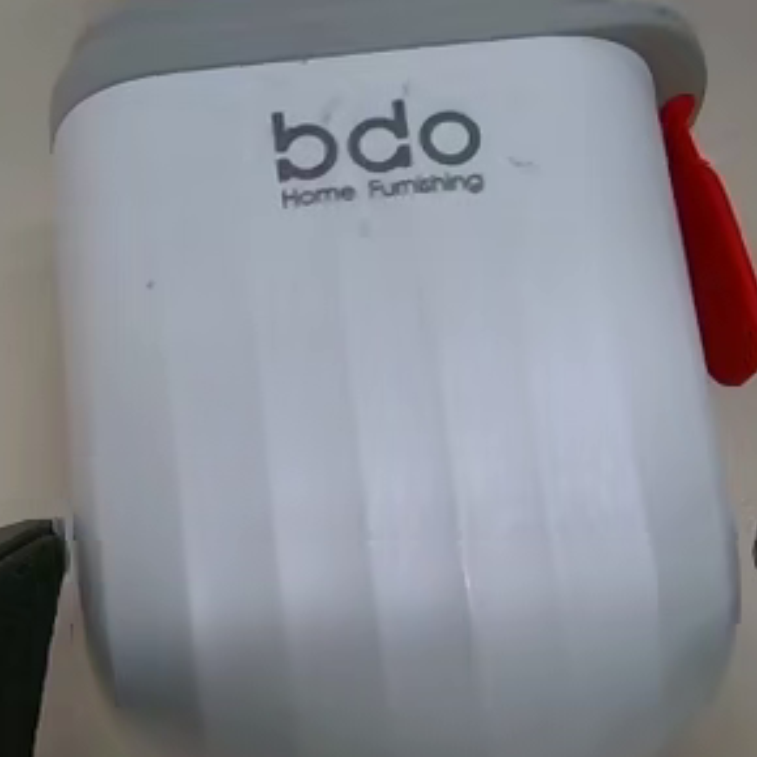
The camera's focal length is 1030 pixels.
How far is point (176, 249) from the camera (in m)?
0.097
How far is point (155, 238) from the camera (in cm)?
9.7
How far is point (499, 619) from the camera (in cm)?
8.7
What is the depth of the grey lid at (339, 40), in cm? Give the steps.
Actual size ≈ 6.5 cm
Edge pixels: (76, 51), (689, 26)
Size in the image = √((689 - 76)² + (51 - 26)²) = 614 px
Distance = focal length × actual size / size in the image = 1030 × 6.5 / 614 = 10.9 cm
